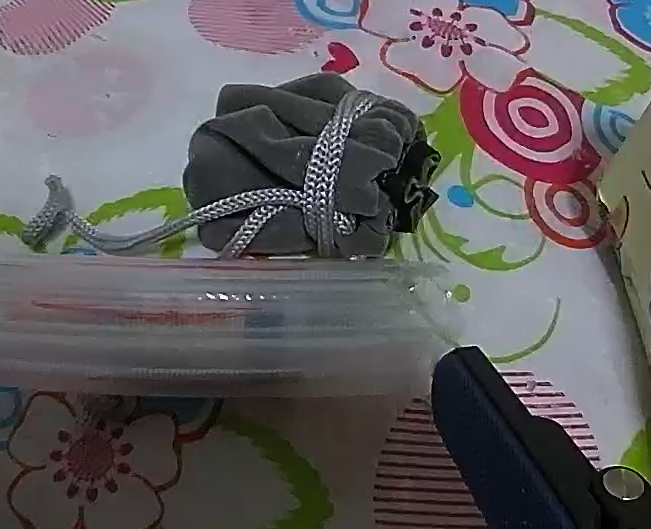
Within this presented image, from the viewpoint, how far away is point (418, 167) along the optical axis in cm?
14.6

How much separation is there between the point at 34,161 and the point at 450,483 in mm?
154

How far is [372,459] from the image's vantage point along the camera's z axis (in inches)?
5.42

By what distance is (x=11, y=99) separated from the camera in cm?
19.3

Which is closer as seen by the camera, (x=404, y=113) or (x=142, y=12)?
(x=404, y=113)

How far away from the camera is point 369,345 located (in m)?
0.13

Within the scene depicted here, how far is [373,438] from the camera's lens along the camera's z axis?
141mm

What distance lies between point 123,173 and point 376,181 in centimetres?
8.3

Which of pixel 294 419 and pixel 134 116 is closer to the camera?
pixel 294 419

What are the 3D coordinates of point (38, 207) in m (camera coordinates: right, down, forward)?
(-0.085, -0.016, 0.168)

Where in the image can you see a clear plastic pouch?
(207,322)

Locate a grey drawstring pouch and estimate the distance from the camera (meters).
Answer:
(297, 177), 0.143 meters

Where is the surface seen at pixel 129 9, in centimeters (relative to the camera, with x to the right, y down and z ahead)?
(-7.8, -10.4, 22.7)

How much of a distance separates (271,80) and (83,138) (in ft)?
0.22

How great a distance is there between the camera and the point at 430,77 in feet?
0.70

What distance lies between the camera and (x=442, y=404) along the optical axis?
0.390ft

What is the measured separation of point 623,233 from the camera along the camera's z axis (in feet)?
0.52

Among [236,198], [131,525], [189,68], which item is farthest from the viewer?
[189,68]

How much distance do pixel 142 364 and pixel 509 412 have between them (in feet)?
0.23
